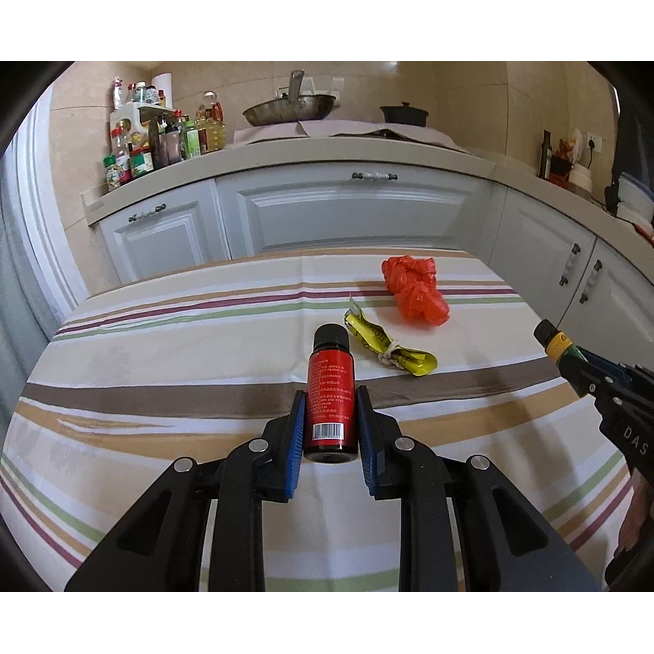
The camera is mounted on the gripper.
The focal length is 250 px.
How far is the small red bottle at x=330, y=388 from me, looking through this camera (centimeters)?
around 10.8 centimetres

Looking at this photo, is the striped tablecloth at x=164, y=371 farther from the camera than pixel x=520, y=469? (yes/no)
yes

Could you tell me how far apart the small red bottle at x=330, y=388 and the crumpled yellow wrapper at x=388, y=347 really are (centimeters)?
around 9.5 centimetres

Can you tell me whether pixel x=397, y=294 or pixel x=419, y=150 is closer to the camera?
pixel x=397, y=294

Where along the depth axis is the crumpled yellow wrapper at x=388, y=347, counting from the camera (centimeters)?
around 19.1 centimetres

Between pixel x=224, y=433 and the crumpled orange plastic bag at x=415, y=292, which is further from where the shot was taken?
the crumpled orange plastic bag at x=415, y=292

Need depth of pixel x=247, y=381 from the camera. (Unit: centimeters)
around 18.7 centimetres

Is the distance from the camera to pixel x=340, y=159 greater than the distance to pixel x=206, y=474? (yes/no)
yes

